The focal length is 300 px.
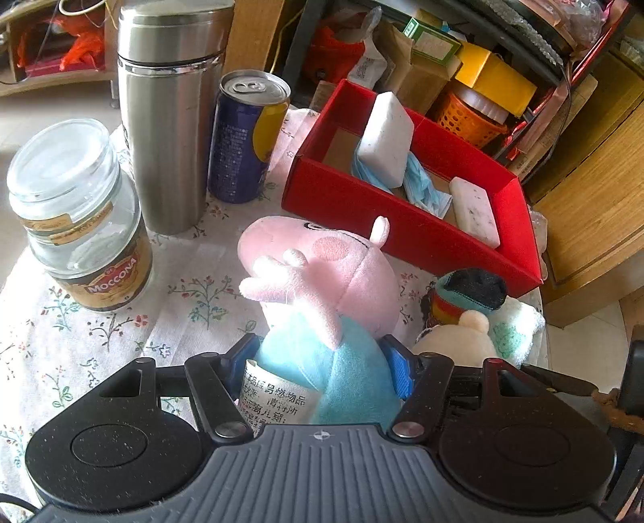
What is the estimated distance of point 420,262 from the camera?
292mm

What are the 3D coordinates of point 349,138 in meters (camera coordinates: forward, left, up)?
(0.359, -0.037, 0.170)

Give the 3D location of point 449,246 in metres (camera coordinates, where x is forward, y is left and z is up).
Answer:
(0.258, -0.117, 0.023)

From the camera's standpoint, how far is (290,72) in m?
0.52

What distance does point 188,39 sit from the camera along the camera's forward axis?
0.10 m

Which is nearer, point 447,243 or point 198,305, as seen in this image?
point 198,305

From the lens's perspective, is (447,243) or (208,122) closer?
(208,122)

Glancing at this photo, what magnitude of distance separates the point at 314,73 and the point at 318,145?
1.541ft

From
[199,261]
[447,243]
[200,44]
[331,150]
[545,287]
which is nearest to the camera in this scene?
[200,44]

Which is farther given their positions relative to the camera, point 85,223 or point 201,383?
point 85,223

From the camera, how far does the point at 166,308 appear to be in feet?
0.67

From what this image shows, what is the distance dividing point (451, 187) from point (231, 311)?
12.61 inches

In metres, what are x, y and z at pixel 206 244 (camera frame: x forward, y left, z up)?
(0.238, 0.096, 0.022)

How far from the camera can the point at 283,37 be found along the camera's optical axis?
468 mm

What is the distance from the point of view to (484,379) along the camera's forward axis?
7.8 cm

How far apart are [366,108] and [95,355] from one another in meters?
0.39

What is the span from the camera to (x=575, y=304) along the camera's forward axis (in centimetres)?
61.4

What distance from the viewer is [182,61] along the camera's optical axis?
4.22 inches

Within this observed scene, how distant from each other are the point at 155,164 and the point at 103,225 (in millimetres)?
63

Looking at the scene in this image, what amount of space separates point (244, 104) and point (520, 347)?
0.938ft

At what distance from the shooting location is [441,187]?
0.38m

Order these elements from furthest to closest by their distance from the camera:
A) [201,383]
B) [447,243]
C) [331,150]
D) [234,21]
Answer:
[234,21]
[331,150]
[447,243]
[201,383]
